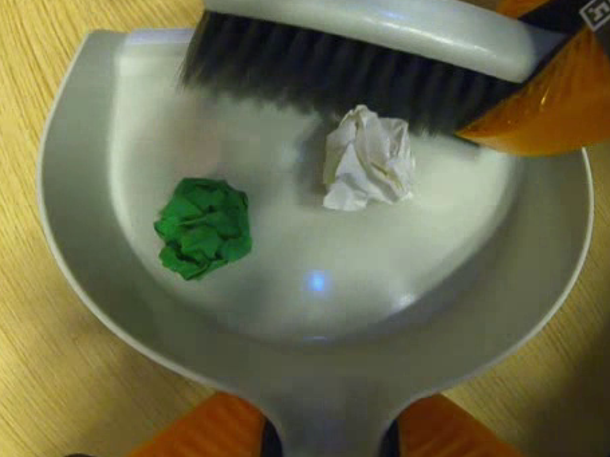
**Suppose a bug flipped the camera feed horizontally. Would the green paper ball then show up to the right or left of the grey dustpan?**
right

**In this photo, which edge of the grey dustpan faces toward the green paper ball: left or right?**
left

